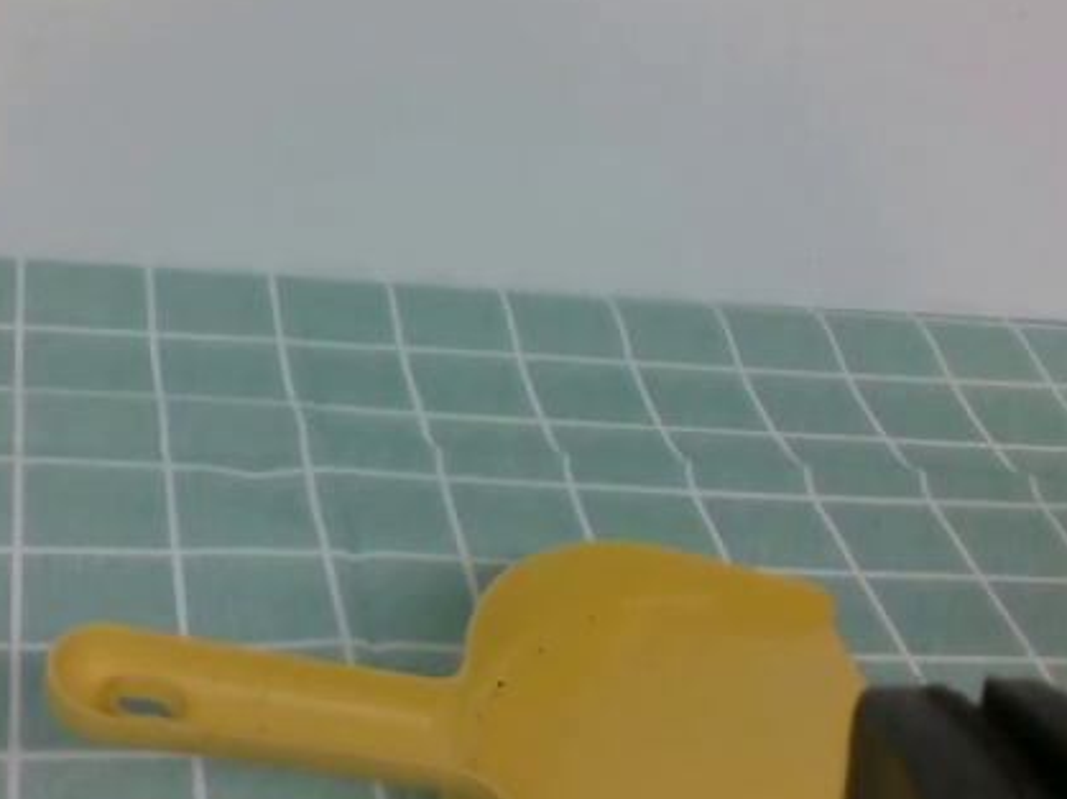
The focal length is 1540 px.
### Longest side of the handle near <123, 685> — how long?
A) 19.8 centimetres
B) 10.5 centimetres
B) 10.5 centimetres

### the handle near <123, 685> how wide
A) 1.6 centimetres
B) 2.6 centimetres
B) 2.6 centimetres

